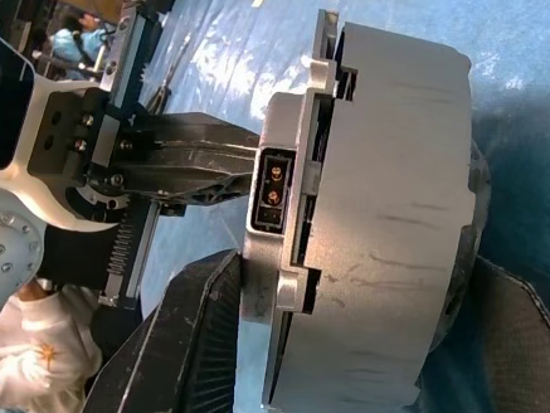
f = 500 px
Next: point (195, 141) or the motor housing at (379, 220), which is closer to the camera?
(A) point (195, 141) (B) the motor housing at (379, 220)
(B)
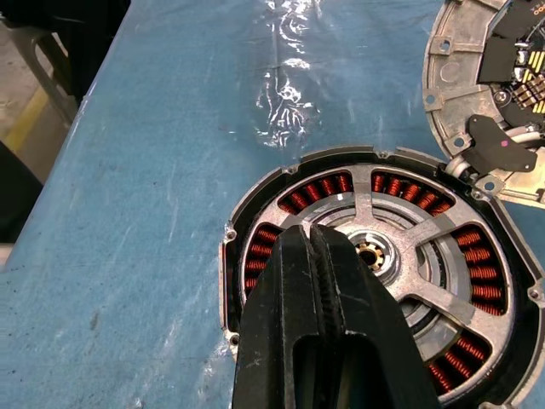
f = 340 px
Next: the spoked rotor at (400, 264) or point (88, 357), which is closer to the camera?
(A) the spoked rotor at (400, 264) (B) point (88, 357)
(A)
